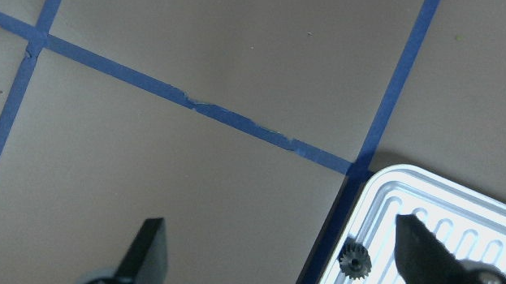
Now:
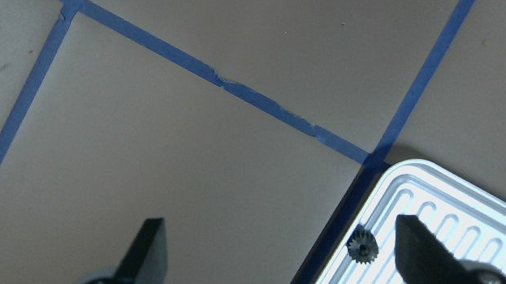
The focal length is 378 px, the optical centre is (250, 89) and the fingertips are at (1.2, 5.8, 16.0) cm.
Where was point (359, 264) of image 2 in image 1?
[353, 280]
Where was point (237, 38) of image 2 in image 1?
[204, 59]
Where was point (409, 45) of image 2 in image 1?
[380, 48]
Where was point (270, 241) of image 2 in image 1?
[260, 262]
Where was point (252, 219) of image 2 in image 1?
[239, 240]
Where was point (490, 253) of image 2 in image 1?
[491, 256]
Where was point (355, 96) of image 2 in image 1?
[330, 106]
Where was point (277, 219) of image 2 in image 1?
[265, 238]
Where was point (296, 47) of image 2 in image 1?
[264, 62]
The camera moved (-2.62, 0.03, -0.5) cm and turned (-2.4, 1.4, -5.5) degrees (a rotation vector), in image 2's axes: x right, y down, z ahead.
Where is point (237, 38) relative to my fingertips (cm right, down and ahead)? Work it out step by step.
Same point in image 1: (204, 59)
Lens distortion: small
Without the rotation = (204, 59) rotated by (2.4, -1.4, 5.5) degrees = (198, 38)
Parallax in x = 198 − 237 = -39 px
Pixels from centre = 198 − 250 = -52 px
Depth = (focal length × move right − pixels from centre × move ahead) / parallax = (378 × (-2.62) − (-52) × (-0.5)) / (-39) = (-990.36 − 26) / (-39) = -1016.36 / (-39) = 26.1 cm
Right of the camera = (x − centre x) × depth / focal length = (237 − 250) × 26.1 / 378 = -0.9 cm
Down from the camera = (y − centre y) × depth / focal length = (38 − 89) × 26.1 / 378 = -3.5 cm
Offset = (right, down, depth) − fingertips = (-0.9, -3.5, 26.1) − (1.2, 5.8, 16.0) = (-2.1, -9.3, 10.1) cm
Would closing now pinch that exact spot? no
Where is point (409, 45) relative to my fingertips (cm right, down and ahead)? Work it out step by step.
Same point in image 1: (380, 48)
Lens distortion: small
Without the rotation = (380, 48) rotated by (2.4, -1.4, 5.5) degrees = (374, 45)
Parallax in x = 374 − 409 = -35 px
Pixels from centre = 374 − 250 = 124 px
Depth = (focal length × move right − pixels from centre × move ahead) / parallax = (378 × (-2.62) − 124 × (-0.5)) / (-35) = (-990.36 − (-62)) / (-35) = -928.36 / (-35) = 26.5 cm
Right of the camera = (x − centre x) × depth / focal length = (409 − 250) × 26.5 / 378 = 11.1 cm
Down from the camera = (y − centre y) × depth / focal length = (45 − 89) × 26.5 / 378 = -3.1 cm
Offset = (right, down, depth) − fingertips = (11.1, -3.1, 26.5) − (1.2, 5.8, 16.0) = (9.9, -8.9, 10.5) cm
Would closing now pinch that exact spot? no
